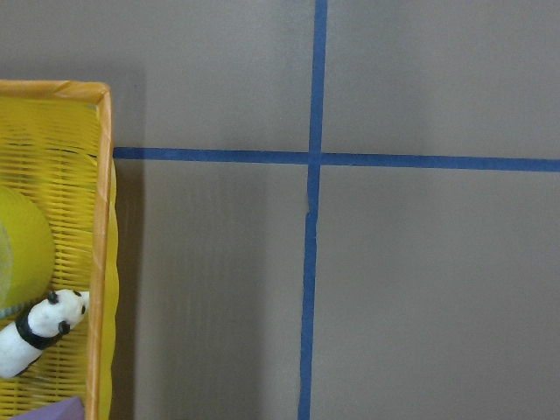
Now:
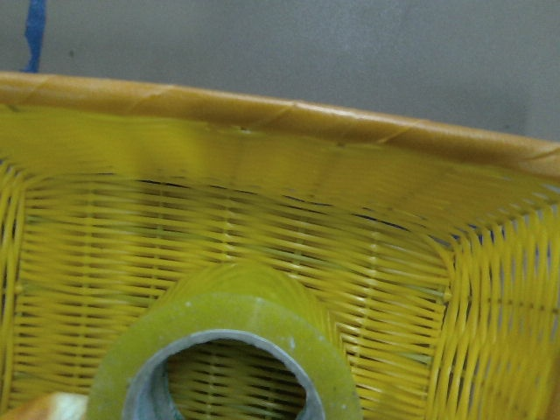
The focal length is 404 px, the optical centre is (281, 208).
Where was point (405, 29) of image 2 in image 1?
[71, 39]
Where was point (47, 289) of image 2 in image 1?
out of view
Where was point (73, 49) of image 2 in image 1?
out of view
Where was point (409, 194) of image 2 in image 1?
[50, 127]
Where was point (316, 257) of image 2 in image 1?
[30, 177]
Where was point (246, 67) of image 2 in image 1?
out of view
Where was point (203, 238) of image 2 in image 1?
out of view
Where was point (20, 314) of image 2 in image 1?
out of view
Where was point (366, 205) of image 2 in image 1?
[45, 140]
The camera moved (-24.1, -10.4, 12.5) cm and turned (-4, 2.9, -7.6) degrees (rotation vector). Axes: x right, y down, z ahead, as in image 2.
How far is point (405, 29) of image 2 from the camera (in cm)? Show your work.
Same point in image 1: (71, 39)
Lens distortion: small
Corrected for the turn = (71, 39) rotated by (4, -2.9, 7.6) degrees = (64, -30)
Disparity in x = 64 - 405 = -341 px
Pixels from centre = 64 - 281 = -217 px
Depth = (focal length × move right - pixels from centre × move ahead) / disparity = (404 × (-24.1) - (-217) × 12.5) / (-341) = (-9736.4 - (-2712.5)) / (-341) = -7023.9 / (-341) = 20.6 cm
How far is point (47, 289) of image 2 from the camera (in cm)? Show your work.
Same point in image 1: out of view, so can't triangulate
Depth ≈ 20.4 cm
